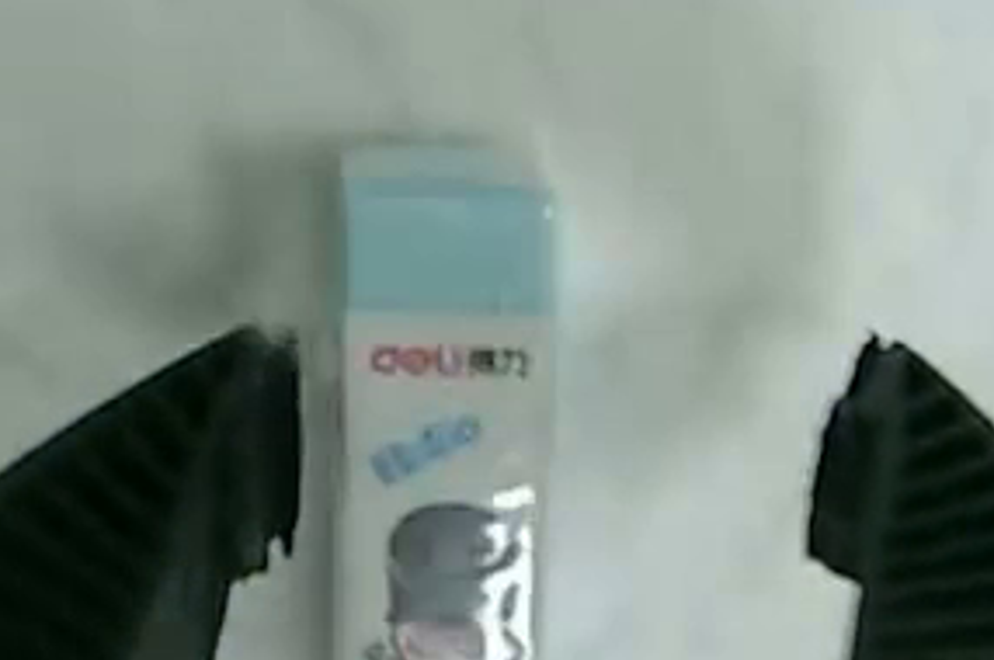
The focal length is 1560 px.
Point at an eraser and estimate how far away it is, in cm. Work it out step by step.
Pixel: (450, 227)
Endpoints: (337, 524), (538, 527)
Apparent size = sqrt((538 - 337)^2 + (527 - 524)^2) = 201 px
Real size: about 1.7 cm
Depth = focal length * real size / apparent size = 1560 * 1.7 / 201 = 13.2 cm
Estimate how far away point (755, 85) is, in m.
0.141
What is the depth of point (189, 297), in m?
0.144
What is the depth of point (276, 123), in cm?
14.1
